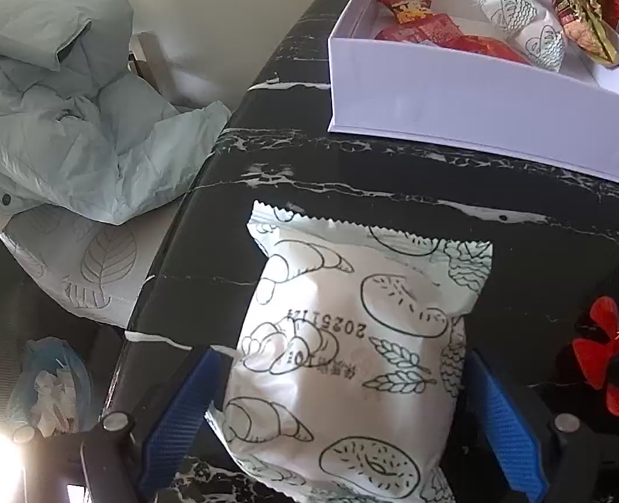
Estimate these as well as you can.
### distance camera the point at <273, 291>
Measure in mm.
105

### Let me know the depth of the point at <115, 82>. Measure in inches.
23.9

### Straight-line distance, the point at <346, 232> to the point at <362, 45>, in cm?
9.6

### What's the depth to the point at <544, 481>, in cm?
5.1

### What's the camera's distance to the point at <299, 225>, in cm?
11.9

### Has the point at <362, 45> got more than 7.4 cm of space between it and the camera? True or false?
True.

